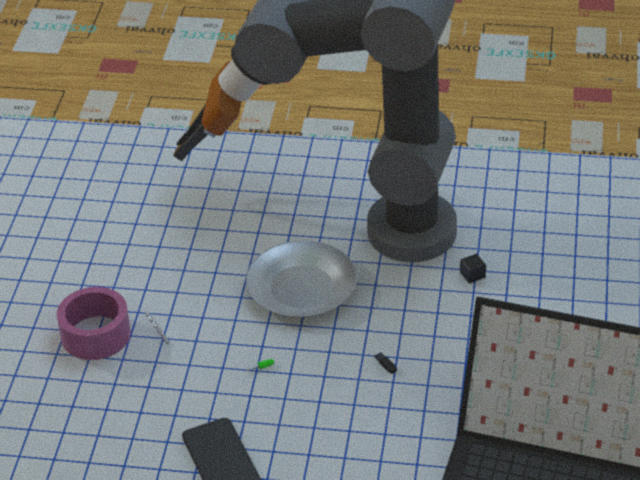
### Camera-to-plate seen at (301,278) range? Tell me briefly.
244 centimeters.

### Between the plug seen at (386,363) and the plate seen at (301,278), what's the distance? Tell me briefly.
The distance is about 22 centimeters.

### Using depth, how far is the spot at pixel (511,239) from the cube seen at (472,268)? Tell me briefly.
My estimate is 12 centimeters.

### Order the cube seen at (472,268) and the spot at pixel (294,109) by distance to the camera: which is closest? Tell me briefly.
The cube seen at (472,268) is nearer.

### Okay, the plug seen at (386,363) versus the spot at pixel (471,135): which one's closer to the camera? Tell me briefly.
Pretty sure it's the plug seen at (386,363).

